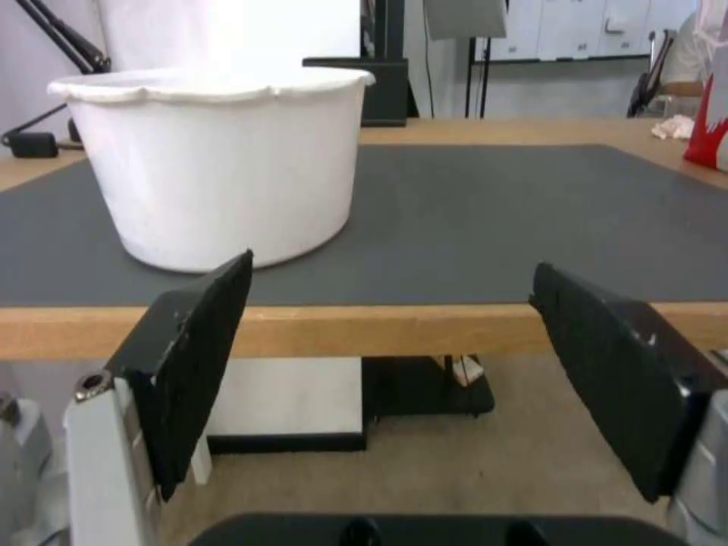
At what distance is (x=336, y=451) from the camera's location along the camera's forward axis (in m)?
1.201

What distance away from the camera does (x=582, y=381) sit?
10.1cm

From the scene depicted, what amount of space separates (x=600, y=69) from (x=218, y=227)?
11.846 feet

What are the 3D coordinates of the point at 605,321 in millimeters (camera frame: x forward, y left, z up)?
(92, -61, -9)

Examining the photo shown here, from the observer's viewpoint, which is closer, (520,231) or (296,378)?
(520,231)

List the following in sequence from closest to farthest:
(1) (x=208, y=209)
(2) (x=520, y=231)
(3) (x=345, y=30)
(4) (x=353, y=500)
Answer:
(1) (x=208, y=209), (2) (x=520, y=231), (3) (x=345, y=30), (4) (x=353, y=500)

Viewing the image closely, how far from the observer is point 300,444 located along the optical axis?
1.194m

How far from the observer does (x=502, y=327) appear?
24.0cm

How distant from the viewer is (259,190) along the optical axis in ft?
0.806

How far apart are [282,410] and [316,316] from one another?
0.996m

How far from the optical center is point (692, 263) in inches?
10.98

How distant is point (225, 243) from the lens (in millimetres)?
255

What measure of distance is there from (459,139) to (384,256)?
15.59 inches

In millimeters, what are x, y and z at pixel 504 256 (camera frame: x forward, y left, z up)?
(292, -112, 9)

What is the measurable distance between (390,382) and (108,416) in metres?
1.303

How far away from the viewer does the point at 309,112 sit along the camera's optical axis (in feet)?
0.796

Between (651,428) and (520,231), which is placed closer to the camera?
(651,428)
